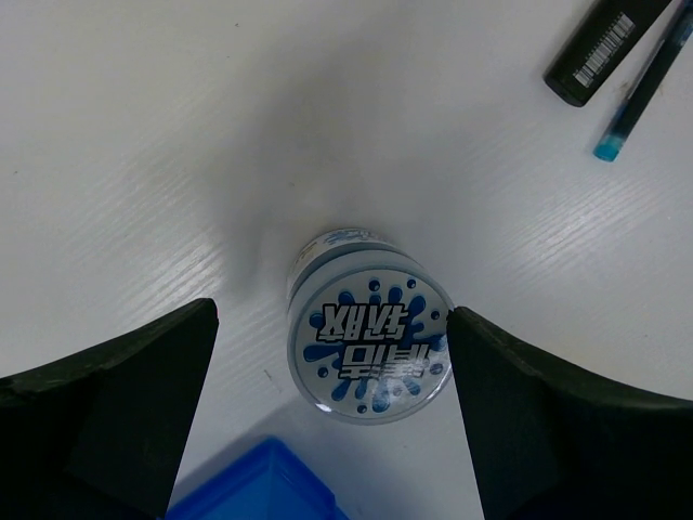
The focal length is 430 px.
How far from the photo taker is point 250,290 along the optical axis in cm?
21.2

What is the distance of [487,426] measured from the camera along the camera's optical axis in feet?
0.35

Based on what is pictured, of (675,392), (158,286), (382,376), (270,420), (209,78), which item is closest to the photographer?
(382,376)

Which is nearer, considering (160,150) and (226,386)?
(160,150)

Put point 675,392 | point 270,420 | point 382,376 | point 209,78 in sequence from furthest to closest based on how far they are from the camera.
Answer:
point 675,392 > point 270,420 > point 209,78 > point 382,376

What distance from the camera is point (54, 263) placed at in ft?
0.64

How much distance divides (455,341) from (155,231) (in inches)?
5.70

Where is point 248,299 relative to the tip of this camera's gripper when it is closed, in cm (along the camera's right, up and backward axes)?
(-4.3, -0.1, -6.3)

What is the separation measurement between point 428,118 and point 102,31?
14.6 cm

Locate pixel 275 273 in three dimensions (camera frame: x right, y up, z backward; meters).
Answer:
(-0.035, -0.005, -0.211)

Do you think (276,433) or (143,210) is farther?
(276,433)

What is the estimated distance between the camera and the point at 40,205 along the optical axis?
18.9cm

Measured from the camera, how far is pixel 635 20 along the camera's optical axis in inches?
7.45

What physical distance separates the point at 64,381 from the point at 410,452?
21.3cm

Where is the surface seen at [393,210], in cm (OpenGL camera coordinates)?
(2.3, 2.6, -21.0)

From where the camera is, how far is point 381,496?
0.25m

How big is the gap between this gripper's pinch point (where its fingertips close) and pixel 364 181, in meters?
0.08

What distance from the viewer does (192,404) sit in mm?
129

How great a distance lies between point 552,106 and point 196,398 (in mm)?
204

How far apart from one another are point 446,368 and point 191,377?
0.292ft

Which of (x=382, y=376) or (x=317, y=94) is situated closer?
(x=382, y=376)

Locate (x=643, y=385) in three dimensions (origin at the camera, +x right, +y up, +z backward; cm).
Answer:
(18.1, -7.4, -25.6)

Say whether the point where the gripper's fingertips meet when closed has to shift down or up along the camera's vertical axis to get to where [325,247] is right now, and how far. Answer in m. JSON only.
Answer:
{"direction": "up", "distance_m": 0.024}

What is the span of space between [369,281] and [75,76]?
0.15 meters

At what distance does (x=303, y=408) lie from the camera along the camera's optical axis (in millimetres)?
232

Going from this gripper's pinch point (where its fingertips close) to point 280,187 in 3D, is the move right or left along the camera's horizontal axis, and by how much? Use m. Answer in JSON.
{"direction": "left", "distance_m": 0.025}

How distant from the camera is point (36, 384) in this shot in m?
0.07
